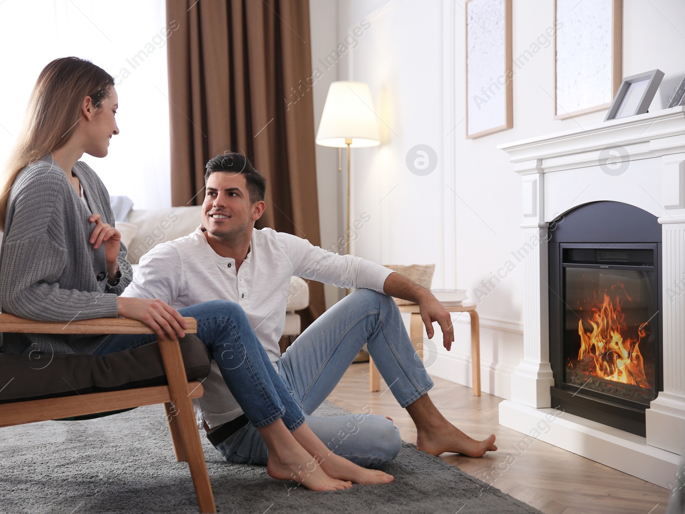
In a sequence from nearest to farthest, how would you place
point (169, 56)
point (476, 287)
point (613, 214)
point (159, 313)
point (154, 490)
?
point (159, 313), point (154, 490), point (613, 214), point (476, 287), point (169, 56)

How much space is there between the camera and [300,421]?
4.95ft

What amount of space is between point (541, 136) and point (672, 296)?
0.67 metres

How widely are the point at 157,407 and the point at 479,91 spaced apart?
77.2 inches

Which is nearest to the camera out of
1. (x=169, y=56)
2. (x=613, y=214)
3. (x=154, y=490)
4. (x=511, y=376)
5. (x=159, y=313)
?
(x=159, y=313)

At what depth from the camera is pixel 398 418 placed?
7.67ft

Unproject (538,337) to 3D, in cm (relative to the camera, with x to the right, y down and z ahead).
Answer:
(68, 28, 222)

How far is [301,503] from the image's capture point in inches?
57.2

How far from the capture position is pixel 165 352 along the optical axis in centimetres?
136

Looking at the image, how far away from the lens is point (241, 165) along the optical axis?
184 cm

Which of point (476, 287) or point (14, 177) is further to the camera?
point (476, 287)

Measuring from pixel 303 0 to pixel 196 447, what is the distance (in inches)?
139

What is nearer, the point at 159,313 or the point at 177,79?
the point at 159,313

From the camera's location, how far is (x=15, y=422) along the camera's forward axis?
128 cm

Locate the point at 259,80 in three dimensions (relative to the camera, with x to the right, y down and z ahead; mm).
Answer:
(-529, -1128, 4023)

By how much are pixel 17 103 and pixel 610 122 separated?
10.5 feet

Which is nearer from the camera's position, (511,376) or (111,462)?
(111,462)

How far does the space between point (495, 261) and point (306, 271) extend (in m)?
1.16

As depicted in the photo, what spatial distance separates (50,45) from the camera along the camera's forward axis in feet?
12.0

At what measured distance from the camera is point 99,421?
2327 millimetres

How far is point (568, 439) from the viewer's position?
1.97 metres

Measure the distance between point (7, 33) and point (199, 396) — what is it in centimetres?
311

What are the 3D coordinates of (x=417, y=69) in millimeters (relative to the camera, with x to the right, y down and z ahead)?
(397, -993, 3363)
